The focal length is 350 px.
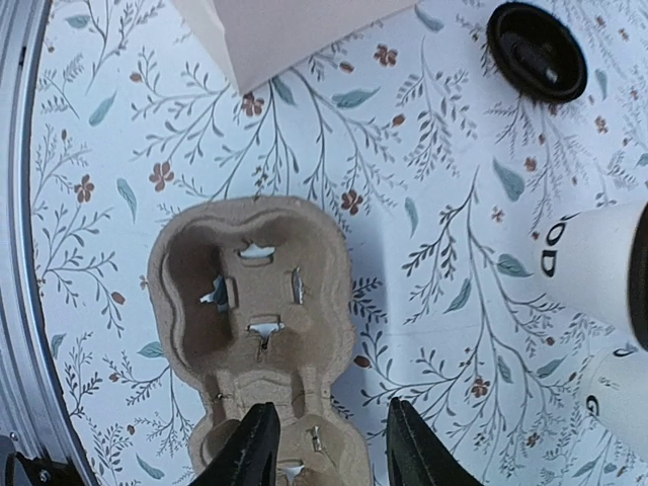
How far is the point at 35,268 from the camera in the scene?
19.7 centimetres

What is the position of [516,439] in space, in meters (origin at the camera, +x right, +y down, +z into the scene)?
(0.159, 0.166, 0.223)

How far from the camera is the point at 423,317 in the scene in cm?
21.5

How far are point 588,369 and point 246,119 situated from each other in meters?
0.333

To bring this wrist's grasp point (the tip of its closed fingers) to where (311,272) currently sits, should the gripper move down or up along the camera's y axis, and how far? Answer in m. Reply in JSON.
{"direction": "up", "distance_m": 0.035}

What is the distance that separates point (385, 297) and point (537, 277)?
0.381 feet

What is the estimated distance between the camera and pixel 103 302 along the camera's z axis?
0.201 metres

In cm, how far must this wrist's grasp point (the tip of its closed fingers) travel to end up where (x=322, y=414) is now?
8.6

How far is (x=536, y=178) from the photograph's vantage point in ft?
0.716

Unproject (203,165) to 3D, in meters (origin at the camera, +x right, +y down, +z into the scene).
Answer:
(-0.077, -0.047, 0.204)

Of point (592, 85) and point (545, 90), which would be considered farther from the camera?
point (592, 85)

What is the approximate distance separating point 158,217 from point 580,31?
0.390m

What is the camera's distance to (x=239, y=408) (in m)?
0.169

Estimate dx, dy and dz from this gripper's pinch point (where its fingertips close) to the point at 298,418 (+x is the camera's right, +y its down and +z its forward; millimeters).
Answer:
(-16, 43, 75)

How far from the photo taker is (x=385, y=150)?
0.691 feet

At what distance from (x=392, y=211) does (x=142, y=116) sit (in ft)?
0.583

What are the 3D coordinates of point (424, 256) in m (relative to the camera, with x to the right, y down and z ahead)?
(0.063, 0.010, 0.214)

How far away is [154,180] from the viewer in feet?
0.663

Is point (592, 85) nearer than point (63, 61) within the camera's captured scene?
No

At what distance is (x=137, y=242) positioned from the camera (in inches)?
7.96

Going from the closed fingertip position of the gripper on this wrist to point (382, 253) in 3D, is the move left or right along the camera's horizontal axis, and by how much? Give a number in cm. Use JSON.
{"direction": "right", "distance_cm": 3.4}

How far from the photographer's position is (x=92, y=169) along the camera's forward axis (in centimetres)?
19.9

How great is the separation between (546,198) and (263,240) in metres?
0.202

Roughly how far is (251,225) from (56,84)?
21.2 cm
